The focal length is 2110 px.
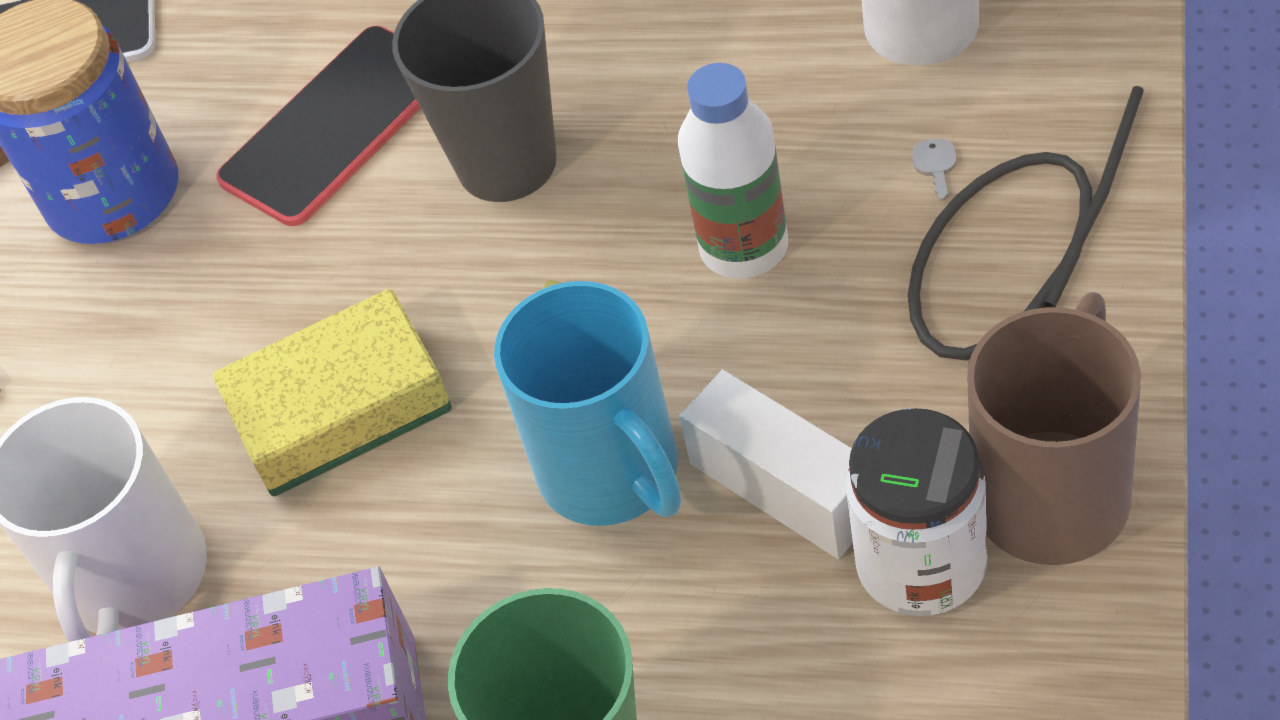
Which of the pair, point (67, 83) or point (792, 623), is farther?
point (67, 83)

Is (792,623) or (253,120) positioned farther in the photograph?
(253,120)

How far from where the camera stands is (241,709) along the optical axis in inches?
38.05

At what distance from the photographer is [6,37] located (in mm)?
1170

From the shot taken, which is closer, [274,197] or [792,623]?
[792,623]

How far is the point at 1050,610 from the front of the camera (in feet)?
3.332

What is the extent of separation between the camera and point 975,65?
1.225 m

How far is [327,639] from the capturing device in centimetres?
98.1

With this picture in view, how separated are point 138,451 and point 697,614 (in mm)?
285

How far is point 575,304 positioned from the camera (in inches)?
41.25

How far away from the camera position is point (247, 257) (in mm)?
1221

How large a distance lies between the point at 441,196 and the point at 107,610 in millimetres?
316

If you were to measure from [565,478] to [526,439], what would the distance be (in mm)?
28

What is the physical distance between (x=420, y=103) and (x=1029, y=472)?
0.404 metres

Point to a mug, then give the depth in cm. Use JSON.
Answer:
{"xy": [112, 548], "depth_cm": 102.4}

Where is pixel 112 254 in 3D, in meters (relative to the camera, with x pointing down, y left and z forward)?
(-0.062, 0.310, 1.238)

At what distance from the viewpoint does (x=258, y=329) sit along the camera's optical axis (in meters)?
1.189

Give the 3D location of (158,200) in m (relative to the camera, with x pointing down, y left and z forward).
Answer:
(-0.094, 0.282, 1.237)
